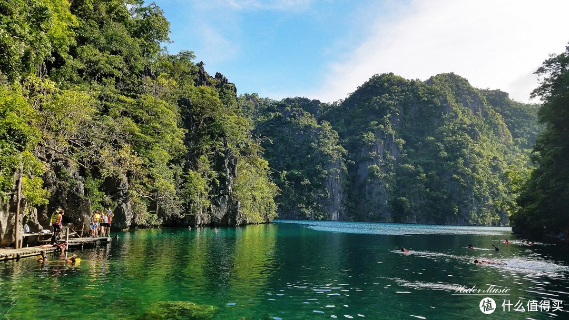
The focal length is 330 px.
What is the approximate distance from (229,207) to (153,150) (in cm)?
2064

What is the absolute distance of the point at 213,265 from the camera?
15.9 meters

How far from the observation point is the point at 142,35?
4106 cm

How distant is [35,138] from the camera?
16.0m

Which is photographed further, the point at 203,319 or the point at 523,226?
the point at 523,226

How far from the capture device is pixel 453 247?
2923 cm

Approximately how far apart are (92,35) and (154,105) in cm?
825

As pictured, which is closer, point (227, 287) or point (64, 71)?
point (227, 287)

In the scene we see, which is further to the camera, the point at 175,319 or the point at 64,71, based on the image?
the point at 64,71

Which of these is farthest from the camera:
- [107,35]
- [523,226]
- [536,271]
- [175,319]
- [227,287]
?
[523,226]

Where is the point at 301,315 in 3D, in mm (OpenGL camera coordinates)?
(464, -4215, -8867)

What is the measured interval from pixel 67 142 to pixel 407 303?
21621 mm

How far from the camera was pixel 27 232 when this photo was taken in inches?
696

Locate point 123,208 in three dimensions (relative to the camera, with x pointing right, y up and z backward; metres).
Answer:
(-16.30, -4.92, -33.06)

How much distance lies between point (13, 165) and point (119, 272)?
637cm

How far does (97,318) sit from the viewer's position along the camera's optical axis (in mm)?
7852

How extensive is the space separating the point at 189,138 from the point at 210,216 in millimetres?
11899

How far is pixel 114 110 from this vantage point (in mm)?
30828

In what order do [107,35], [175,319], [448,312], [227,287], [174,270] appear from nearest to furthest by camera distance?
[175,319]
[448,312]
[227,287]
[174,270]
[107,35]

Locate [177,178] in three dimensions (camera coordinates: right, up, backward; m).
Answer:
(-13.84, -2.35, -42.28)

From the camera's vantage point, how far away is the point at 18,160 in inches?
534

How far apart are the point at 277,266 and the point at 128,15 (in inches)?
1447

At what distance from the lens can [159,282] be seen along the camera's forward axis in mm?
11750
